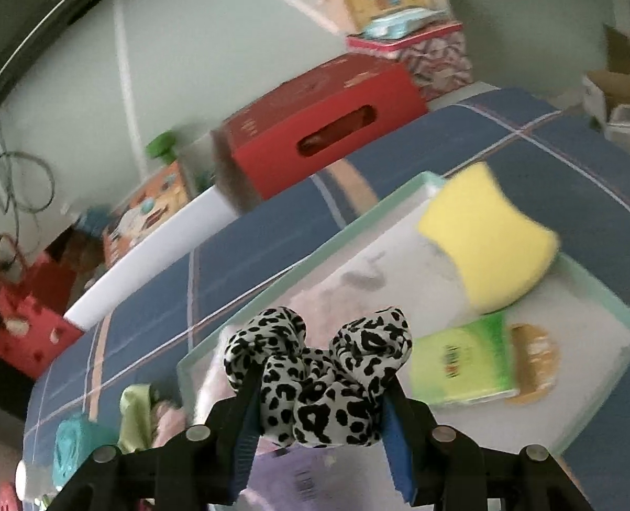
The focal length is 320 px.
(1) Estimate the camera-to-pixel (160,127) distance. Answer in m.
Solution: Somewhere near 0.658 m.
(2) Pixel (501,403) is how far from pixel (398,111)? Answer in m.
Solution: Around 0.497 m.
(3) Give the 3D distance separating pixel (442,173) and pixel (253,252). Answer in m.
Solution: ~0.237 m
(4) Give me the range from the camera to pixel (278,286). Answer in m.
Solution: 0.285 m from the camera.
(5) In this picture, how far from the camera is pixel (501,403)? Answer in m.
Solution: 0.167 m.
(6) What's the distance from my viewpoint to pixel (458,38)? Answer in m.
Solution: Estimated at 0.516 m.
